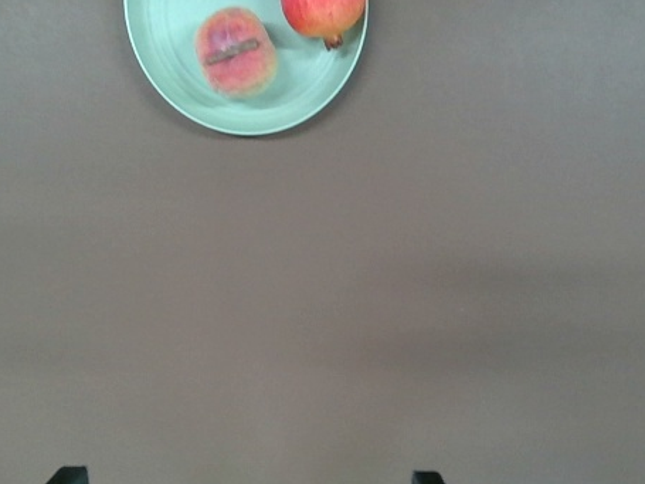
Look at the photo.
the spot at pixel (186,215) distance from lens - 584 millimeters
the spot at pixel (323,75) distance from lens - 554 millimeters
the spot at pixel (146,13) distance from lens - 528 millimeters
